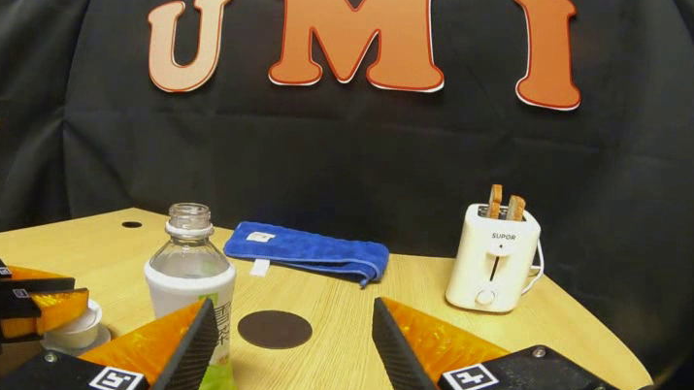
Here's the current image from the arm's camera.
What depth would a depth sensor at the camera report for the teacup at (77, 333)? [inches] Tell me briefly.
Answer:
The teacup at (77, 333) sits about 7.1 inches away.
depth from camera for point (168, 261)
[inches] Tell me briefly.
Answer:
Roughly 6.7 inches from the viewpoint.
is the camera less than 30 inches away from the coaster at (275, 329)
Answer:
yes
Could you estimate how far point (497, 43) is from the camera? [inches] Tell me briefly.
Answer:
Looks like 19.4 inches.
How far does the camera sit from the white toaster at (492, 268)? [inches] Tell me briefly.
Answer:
It's 16.1 inches away.
